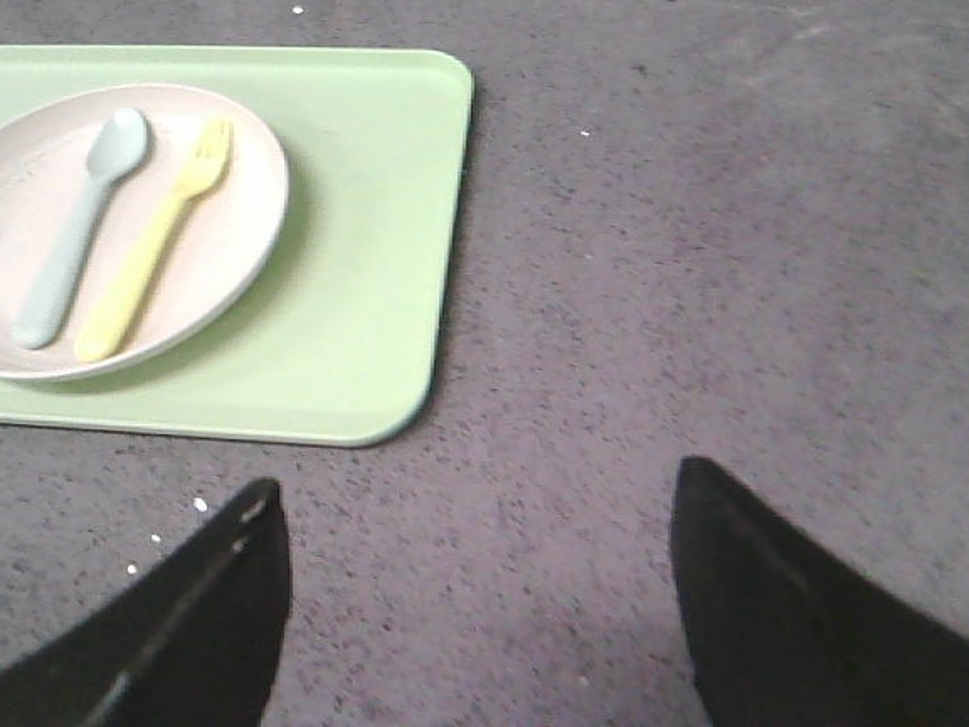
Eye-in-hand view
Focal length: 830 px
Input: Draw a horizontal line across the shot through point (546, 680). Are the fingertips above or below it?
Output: above
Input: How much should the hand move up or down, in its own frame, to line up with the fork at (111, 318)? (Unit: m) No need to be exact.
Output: down by 0.08 m
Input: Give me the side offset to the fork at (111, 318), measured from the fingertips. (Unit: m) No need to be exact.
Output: left by 0.18 m
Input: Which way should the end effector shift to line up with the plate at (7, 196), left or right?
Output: left
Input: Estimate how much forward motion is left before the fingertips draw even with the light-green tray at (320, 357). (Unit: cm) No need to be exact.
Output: 26 cm
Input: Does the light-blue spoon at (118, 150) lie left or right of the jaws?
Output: left
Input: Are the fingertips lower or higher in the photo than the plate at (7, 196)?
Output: lower
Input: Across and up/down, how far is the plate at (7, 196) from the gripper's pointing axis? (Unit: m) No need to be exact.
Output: left by 0.27 m, then down by 0.04 m
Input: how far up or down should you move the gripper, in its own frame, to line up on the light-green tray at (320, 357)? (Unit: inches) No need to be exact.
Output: down by 4 in
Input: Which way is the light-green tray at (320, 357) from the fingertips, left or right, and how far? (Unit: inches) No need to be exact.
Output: left by 3 in
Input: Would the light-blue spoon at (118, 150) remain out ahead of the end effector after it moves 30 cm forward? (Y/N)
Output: Y
